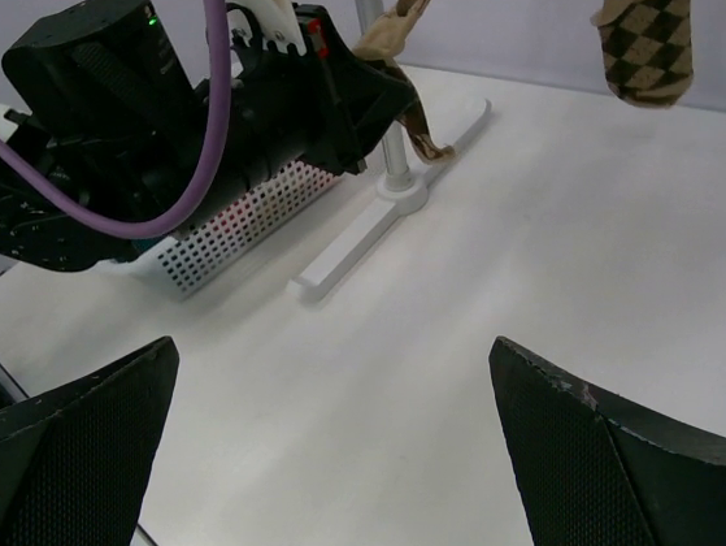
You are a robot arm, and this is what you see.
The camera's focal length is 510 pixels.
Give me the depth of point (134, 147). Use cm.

24.1cm

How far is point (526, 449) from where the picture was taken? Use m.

0.123m

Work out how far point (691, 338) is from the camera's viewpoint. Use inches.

16.6in

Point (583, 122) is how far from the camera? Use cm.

63.3cm

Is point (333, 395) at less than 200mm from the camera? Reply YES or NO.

NO

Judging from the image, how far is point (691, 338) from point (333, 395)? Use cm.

30.2cm

